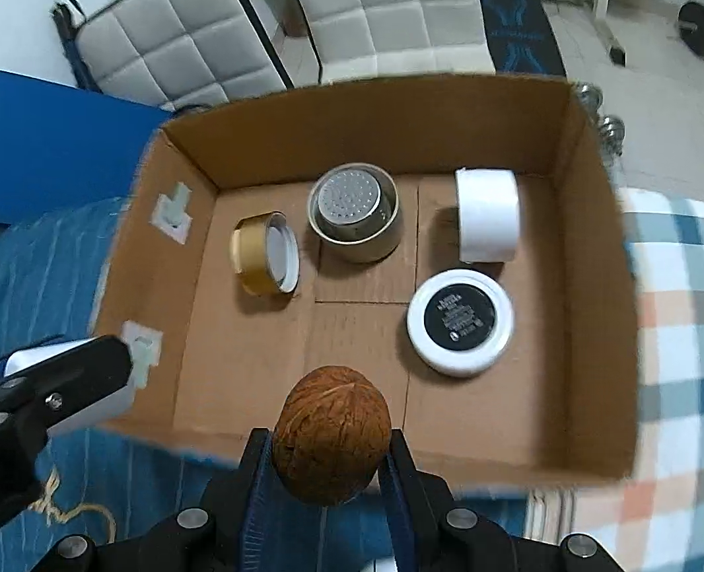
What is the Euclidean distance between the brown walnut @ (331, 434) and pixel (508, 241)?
From the brown walnut @ (331, 434) to pixel (508, 241) it is 18.9 centimeters.

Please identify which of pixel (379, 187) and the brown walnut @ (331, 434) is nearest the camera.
Between pixel (379, 187) and the brown walnut @ (331, 434), the one more in the foreground is the brown walnut @ (331, 434).

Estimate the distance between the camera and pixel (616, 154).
Measured from the camera, pixel (616, 154) is 101.7 centimeters away.

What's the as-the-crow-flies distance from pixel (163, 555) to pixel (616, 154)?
Pixel (163, 555) and pixel (616, 154) are 136.7 centimeters apart.

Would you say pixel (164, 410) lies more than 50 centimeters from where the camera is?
Nope

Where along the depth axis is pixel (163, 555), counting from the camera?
The picture puts pixel (163, 555) at a depth of 5.8 centimeters.

